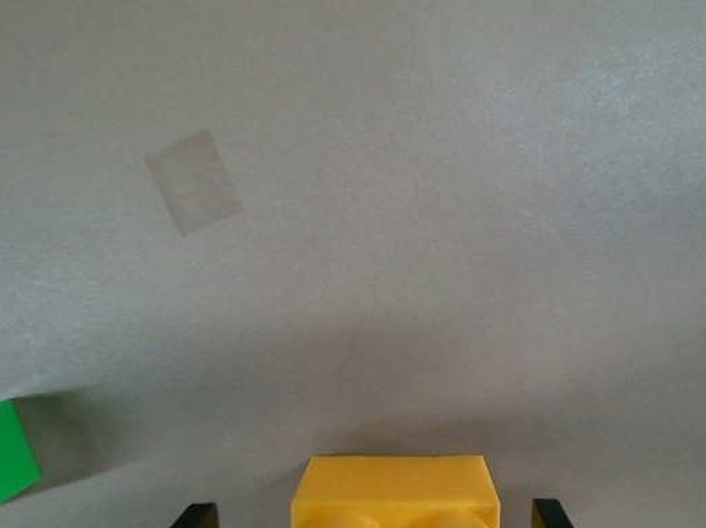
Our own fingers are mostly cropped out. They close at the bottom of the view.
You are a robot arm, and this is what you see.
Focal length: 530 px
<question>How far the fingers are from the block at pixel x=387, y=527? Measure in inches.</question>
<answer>About 0.3 in from the block at pixel x=387, y=527.</answer>
